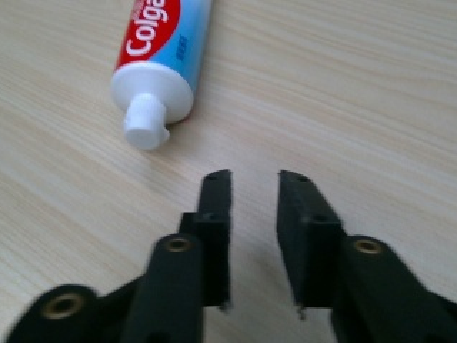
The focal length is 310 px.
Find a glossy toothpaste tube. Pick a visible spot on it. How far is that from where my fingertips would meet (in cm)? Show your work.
Where the fingertips would meet: at (248, 189), depth ~ 11.2 cm
Glossy toothpaste tube: at (156, 76), depth ~ 13.4 cm
Forward = object depth - fingertip depth = 13.4 - 11.2 = 2.2 cm
Right of the fingertips ~ -3.8 cm
Down from the fingertips ~ -4.8 cm
Distance = sqrt(forward**2 + right**2 + down**2) = sqrt(2.2**2 + (-3.8)**2 + (-4.8)**2) = 6.5 cm
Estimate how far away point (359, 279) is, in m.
0.059
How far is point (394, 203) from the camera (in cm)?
13.9
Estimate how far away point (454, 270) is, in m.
0.124
